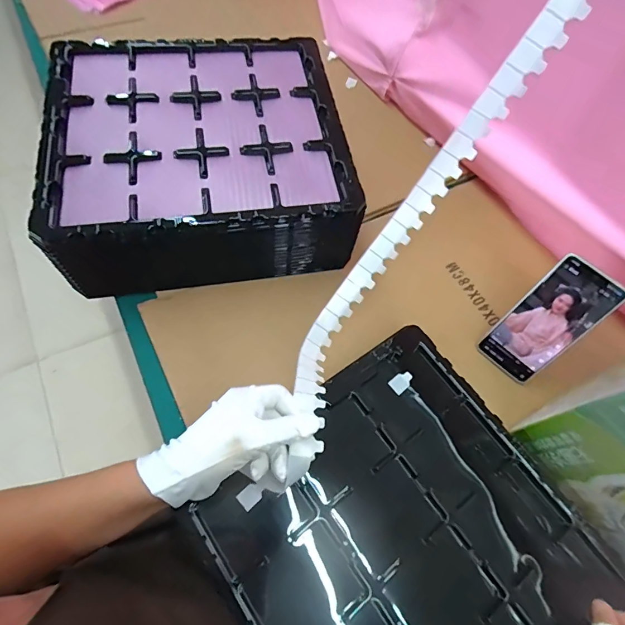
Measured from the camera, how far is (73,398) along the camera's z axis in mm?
1390

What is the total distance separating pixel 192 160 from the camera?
51.7 centimetres

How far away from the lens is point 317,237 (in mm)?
517

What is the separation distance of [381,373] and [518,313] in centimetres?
19.6

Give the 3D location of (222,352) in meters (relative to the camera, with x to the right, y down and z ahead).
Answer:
(-0.127, 0.056, 0.578)

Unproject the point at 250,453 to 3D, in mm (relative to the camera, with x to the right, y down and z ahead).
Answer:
(-51, 114, 332)

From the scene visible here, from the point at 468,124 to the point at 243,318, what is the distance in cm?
36.8

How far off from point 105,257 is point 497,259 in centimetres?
67.0

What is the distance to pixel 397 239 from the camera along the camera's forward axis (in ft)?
1.437

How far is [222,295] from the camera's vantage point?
0.577m

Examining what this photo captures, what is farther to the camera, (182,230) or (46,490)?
(182,230)

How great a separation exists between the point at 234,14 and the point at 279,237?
66.4cm

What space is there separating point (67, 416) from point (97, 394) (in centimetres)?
11.9

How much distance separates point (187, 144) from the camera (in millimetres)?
524

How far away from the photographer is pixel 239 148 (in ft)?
1.746

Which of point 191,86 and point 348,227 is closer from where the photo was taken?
point 348,227

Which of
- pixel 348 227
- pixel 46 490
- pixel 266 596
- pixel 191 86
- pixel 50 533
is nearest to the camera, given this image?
pixel 50 533

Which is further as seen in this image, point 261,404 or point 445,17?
point 445,17

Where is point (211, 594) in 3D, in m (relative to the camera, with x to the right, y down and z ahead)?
(-0.085, 0.238, 0.345)

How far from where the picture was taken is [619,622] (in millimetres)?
379

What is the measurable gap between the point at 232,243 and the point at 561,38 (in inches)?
14.55

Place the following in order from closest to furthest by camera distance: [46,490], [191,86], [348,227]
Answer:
[46,490], [348,227], [191,86]

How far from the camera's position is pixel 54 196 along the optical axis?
468 mm
